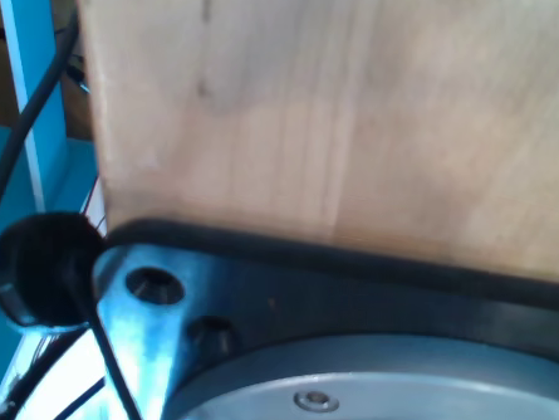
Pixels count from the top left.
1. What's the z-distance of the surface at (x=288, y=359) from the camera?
About 14 cm.
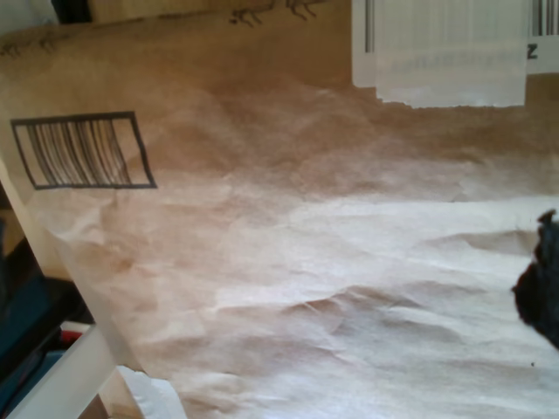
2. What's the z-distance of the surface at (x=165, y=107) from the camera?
About 22 cm.
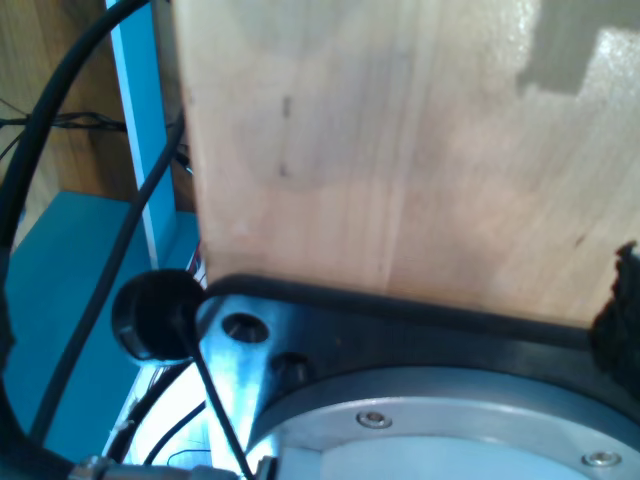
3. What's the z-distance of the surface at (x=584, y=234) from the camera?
About 12 cm.
